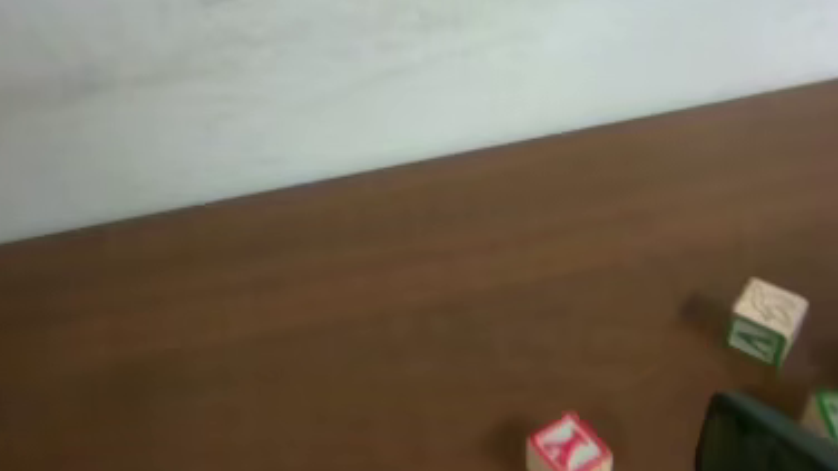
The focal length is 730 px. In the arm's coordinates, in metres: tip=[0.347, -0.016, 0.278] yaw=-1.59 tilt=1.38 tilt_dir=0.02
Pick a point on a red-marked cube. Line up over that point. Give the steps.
Red-marked cube: pixel (567, 454)
Where the gripper would land: below the image
Error right in the image ≈ 0.064 m
Error up in the image ≈ 0.147 m
Image right, in the arm's axes = (cos(yaw), sin(yaw)) = (cos(-1.59), sin(-1.59)) = (-0.019, -1.000)
Image up, in the arm's axes = (-sin(yaw), cos(yaw)) = (1.000, -0.019)
Move = error right · image right + error up · image up = 0.064 · (-0.019, -1.000) + 0.147 · (1.000, -0.019) = (0.146, -0.067) m
New position = tip + move = (0.347, -0.016) + (0.146, -0.067) = (0.493, -0.083) m
Length of the move = √(0.146² + (-0.067)²) = 0.161 m
Lined up to begin with (within 0.02 m)? 0.161 ≥ 0.02, so no
